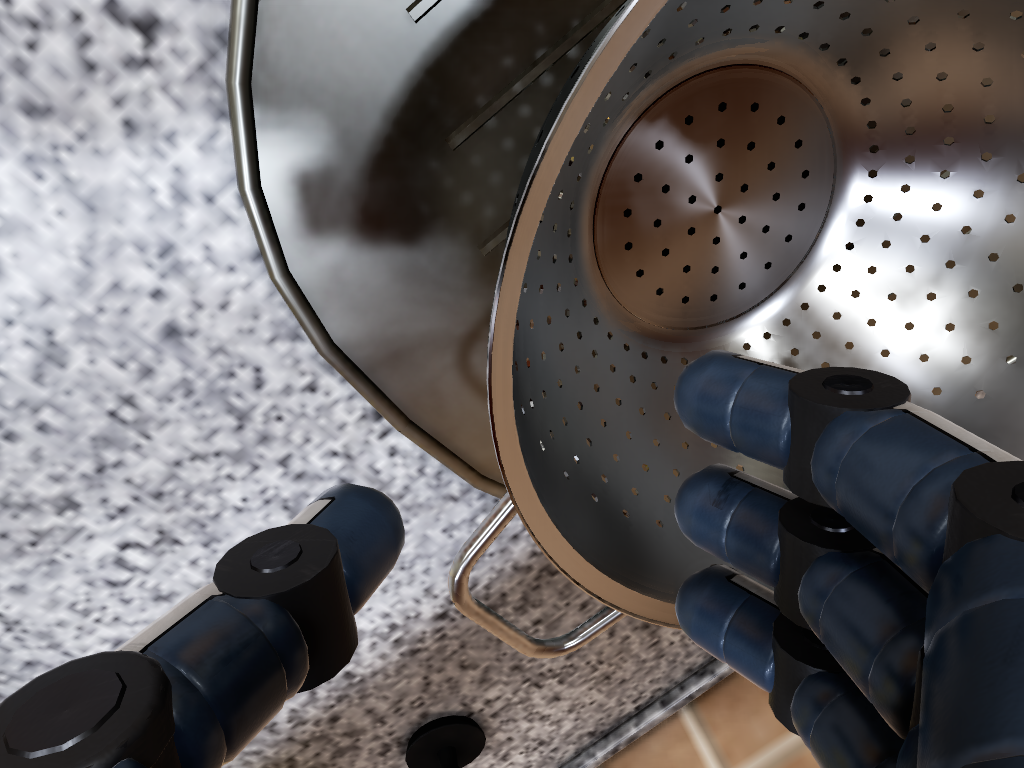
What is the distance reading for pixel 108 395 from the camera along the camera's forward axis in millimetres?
266

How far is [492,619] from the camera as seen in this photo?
0.205 m

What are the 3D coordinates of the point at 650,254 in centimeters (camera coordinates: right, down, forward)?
(5.5, -5.2, 27.6)

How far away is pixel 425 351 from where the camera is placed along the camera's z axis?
0.958 feet

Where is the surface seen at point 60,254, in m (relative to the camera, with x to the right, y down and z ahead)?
(-0.155, -0.044, 0.236)

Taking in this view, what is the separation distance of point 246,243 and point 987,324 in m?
0.286

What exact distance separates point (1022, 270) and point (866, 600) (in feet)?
0.765

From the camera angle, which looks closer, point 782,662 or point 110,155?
point 782,662

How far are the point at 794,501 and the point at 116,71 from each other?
0.751 ft

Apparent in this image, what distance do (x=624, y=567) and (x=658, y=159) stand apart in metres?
0.148

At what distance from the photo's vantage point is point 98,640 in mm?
324

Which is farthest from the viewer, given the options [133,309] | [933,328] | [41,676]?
[933,328]

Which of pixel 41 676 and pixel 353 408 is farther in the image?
pixel 353 408

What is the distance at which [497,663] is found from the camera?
0.413 meters

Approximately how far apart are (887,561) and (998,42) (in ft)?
0.710

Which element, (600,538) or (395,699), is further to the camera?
(395,699)

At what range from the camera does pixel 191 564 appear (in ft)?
1.038

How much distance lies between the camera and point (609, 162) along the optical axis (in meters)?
0.252

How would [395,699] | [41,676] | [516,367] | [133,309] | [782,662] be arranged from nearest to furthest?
[41,676], [782,662], [516,367], [133,309], [395,699]

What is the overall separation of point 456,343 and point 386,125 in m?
0.092

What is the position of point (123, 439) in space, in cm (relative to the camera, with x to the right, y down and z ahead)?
(-15.6, 2.2, 27.7)

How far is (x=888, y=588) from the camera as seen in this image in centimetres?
9.3

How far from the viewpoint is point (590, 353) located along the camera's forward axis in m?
0.272
